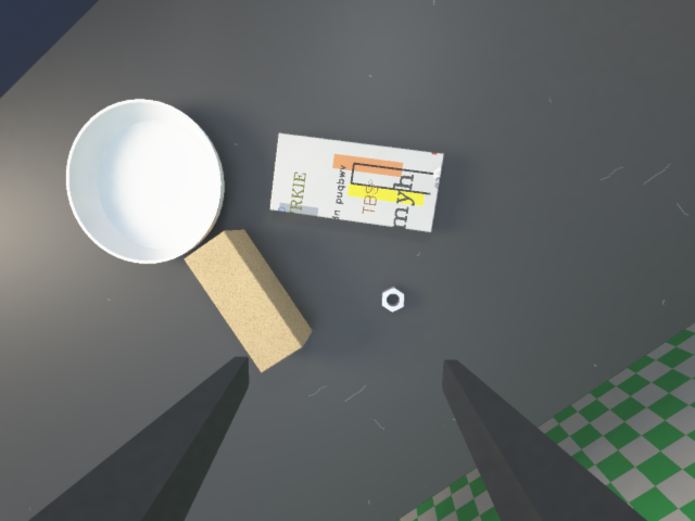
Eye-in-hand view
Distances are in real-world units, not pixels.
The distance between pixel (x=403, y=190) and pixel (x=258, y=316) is 163 mm.
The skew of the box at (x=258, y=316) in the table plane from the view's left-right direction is 56 degrees.
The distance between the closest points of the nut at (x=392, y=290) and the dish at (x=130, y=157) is 163 mm.
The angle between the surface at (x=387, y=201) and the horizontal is 0 degrees.
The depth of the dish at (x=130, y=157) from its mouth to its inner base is 24 mm.
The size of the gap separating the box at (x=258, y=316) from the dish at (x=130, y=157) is 8 mm.
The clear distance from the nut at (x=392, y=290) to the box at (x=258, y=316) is 72 mm.
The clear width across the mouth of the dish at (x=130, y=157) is 138 mm.
